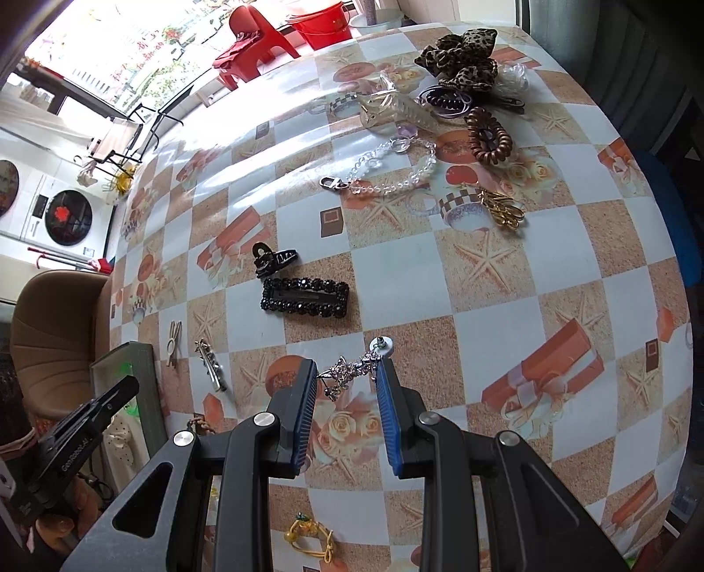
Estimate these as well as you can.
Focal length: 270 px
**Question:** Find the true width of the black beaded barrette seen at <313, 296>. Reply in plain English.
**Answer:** About 2.9 cm, judging by the image.

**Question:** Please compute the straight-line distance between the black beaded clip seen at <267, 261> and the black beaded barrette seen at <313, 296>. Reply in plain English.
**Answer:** My estimate is 5.0 cm.

